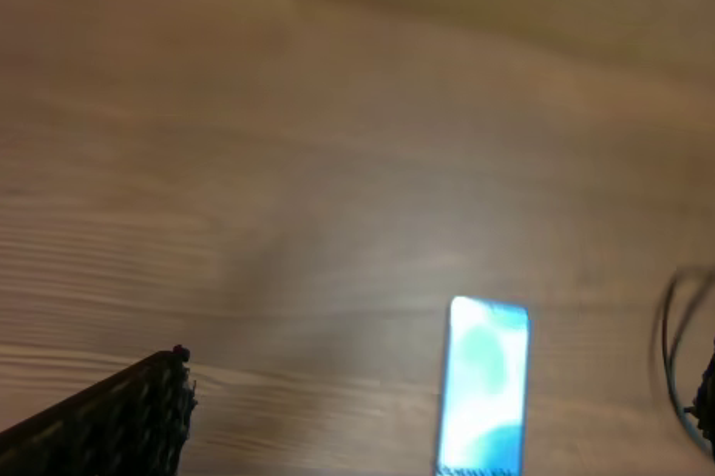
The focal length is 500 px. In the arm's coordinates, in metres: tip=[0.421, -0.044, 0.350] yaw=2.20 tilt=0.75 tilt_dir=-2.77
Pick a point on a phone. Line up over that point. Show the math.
Phone: at (482, 413)
Where the gripper would land: (330, 348)
Error right in the picture ≈ 0.135 m
Error up in the picture ≈ -0.055 m
Picture right, in the arm's axes = (cos(yaw), sin(yaw)) = (cos(2.20), sin(2.20)) = (-0.589, 0.808)
Picture up, in the arm's axes = (-sin(yaw), cos(yaw)) = (-0.808, -0.589)
Move = error right * picture right + error up * picture up = 0.135 * (-0.589, 0.808) + (-0.055) * (-0.808, -0.589) = (-0.035, 0.141) m
Goal = tip + move = (0.421, -0.044) + (-0.035, 0.141) = (0.386, 0.097) m
Distance to move = sqrt((-0.035)^2 + 0.141^2) = 0.145 m
Lined up to begin with (within 0.02 m)? 0.145 >= 0.02, so no
